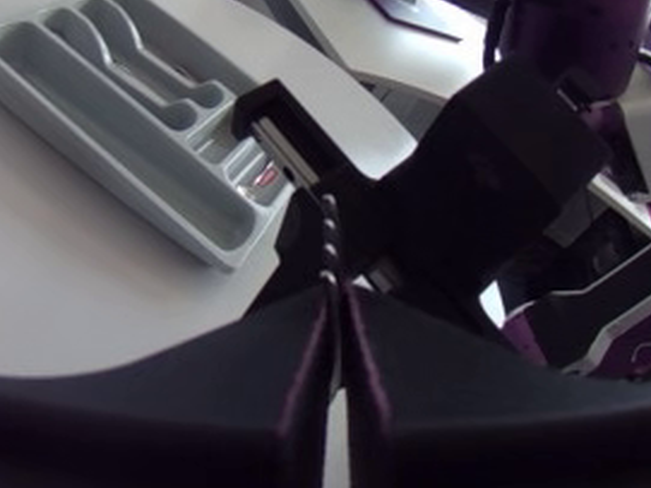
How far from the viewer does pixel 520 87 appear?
5.20 inches

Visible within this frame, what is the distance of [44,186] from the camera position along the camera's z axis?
1.489 feet

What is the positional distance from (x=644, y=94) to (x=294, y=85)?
0.683m

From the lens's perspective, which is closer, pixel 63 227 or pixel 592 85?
pixel 592 85

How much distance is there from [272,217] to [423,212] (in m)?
0.391

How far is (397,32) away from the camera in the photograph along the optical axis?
4.149 feet

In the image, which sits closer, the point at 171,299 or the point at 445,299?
the point at 445,299

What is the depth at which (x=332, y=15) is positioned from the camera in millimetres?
1115

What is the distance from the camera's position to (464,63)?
4.578 feet

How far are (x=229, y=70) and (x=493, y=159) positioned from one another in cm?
59.0

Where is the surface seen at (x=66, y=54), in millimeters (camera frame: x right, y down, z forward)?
(-274, -189, 498)

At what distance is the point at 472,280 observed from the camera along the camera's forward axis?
0.167 meters

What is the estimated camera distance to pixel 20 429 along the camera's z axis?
43 millimetres

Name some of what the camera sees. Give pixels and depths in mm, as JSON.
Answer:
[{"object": "grey drawer tray", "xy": [111, 104], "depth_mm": 514}]

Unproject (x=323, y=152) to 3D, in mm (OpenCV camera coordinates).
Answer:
(-1, -30, 179)

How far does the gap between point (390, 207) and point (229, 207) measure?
0.389 meters

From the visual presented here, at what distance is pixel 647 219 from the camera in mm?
1404
